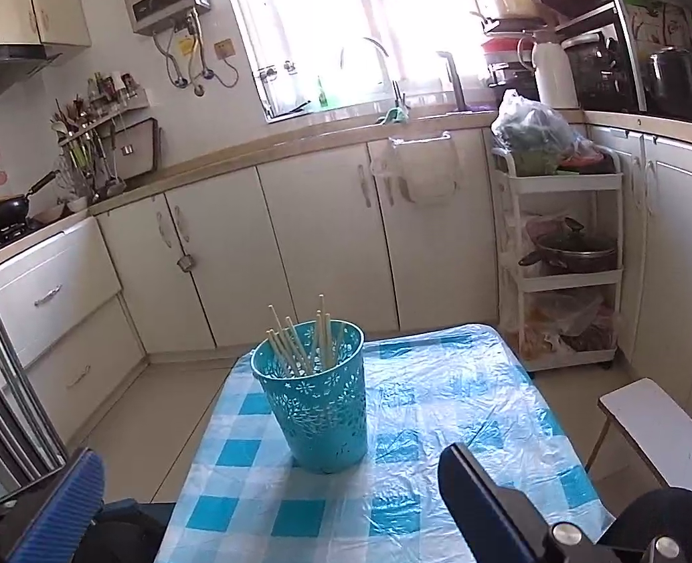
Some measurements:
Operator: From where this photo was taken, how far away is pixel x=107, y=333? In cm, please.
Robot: Measured from the camera, pixel x=107, y=333 is 144.8 centimeters away.
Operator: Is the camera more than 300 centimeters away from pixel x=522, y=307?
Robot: No
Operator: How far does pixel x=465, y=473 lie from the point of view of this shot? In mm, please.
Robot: From where the picture was taken, pixel x=465, y=473 is about 96 millimeters away.
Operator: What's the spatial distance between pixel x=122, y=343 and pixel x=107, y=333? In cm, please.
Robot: The estimated distance from pixel x=107, y=333 to pixel x=122, y=343 is 10.7 centimeters.
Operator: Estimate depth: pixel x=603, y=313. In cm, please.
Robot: In camera coordinates, pixel x=603, y=313 has a depth of 115.1 centimeters.
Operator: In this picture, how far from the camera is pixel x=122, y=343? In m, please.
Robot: The range from the camera to pixel x=122, y=343 is 1.538 meters.
